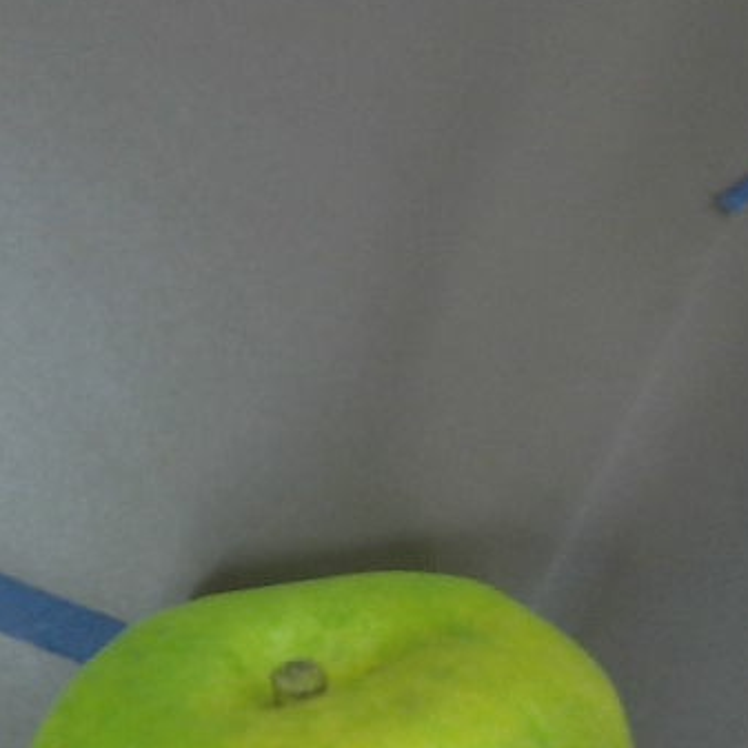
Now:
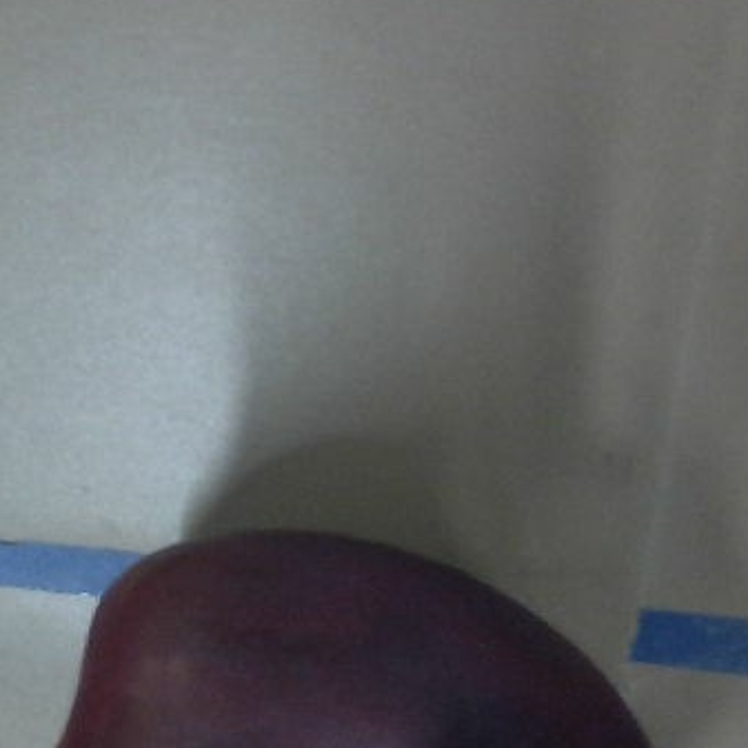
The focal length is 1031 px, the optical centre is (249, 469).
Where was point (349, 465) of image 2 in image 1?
[242, 547]
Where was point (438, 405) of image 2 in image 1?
[345, 516]
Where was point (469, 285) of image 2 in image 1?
[410, 418]
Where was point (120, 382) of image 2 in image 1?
[48, 399]
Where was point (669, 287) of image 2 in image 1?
[573, 476]
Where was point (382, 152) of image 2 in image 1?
[376, 275]
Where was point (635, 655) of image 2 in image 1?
out of view
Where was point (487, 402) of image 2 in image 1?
[389, 528]
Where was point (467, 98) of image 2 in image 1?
[464, 258]
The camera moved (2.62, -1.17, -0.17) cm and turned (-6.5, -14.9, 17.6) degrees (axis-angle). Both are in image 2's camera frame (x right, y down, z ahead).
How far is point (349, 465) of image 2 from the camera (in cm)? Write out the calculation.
Match in image 1: (242, 547)
Lens distortion: small
Without the rotation = (242, 547) rotated by (6.5, 14.9, -17.6) degrees = (518, 388)
Shift in x = 518 - 349 = 169 px
Pixels from centre = 518 - 249 = 269 px
Depth = (focal length * move right - pixels from centre * move ahead) / shift = (1031 * 2.62 - 269 * (-0.17)) / 169 = (2701.22 - (-45.73)) / 169 = 2746.95 / 169 = 16.3 cm
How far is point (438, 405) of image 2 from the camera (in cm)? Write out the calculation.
Match in image 1: (345, 516)
Lens distortion: small
Without the rotation = (345, 516) rotated by (6.5, 14.9, -17.6) degrees = (617, 323)
Shift in x = 617 - 438 = 179 px
Pixels from centre = 617 - 249 = 368 px
Depth = (focal length * move right - pixels from centre * move ahead) / shift = (1031 * 2.62 - 368 * (-0.17)) / 179 = (2701.22 - (-62.56)) / 179 = 2763.78 / 179 = 15.4 cm
